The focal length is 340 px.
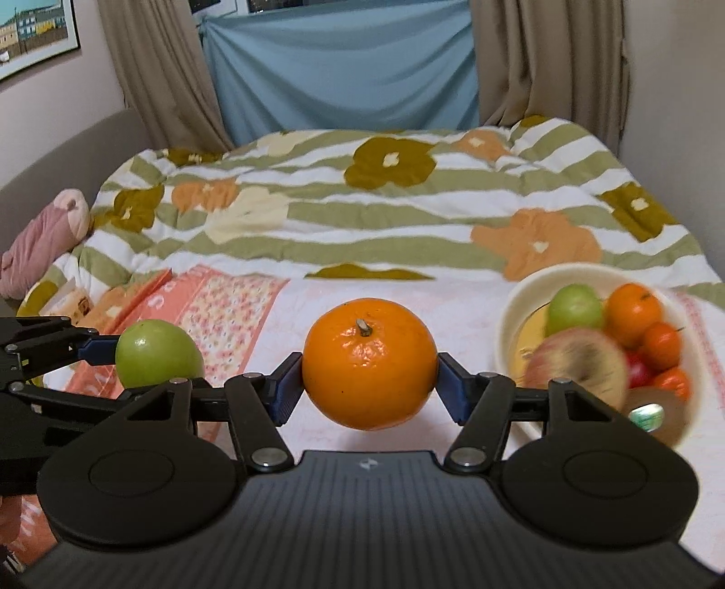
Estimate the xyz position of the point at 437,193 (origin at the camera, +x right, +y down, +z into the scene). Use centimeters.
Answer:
(16.4, -20.3, 76.1)

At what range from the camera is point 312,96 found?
1.294 m

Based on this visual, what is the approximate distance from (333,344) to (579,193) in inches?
30.97

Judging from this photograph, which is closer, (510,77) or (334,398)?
(334,398)

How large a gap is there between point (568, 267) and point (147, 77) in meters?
1.664

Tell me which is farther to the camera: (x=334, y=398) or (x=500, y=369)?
(x=500, y=369)

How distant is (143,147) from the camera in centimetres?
122.9

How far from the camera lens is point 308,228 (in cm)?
75.8

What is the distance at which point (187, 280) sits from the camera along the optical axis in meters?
0.385

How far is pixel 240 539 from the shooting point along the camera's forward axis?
3.5cm

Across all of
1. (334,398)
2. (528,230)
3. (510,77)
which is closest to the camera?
(334,398)

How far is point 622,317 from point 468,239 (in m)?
0.447

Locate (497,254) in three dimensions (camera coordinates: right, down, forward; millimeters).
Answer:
(246, -50, 609)

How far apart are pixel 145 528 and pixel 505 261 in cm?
63.9

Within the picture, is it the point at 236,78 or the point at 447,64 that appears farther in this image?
the point at 236,78

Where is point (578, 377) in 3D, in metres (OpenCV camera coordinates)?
(0.122, 0.056, 0.162)

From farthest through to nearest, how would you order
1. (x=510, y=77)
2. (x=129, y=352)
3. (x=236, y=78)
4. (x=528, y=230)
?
(x=236, y=78) > (x=510, y=77) > (x=528, y=230) > (x=129, y=352)

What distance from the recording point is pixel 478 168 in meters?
0.761

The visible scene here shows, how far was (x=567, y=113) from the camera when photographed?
0.984 meters

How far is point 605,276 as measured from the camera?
259 millimetres

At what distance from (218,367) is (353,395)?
215mm

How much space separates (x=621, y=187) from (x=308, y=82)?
1.247m

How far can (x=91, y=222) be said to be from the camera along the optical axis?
782 mm
